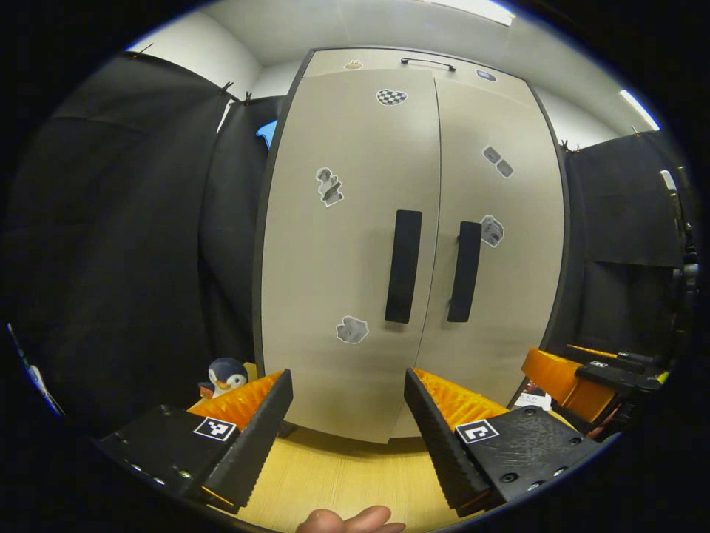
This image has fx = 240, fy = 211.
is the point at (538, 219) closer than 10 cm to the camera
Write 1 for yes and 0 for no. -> 0
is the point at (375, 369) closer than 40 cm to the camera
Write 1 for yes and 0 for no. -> 1
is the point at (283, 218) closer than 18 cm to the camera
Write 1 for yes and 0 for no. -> 0
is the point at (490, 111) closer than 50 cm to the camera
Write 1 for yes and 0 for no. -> 1
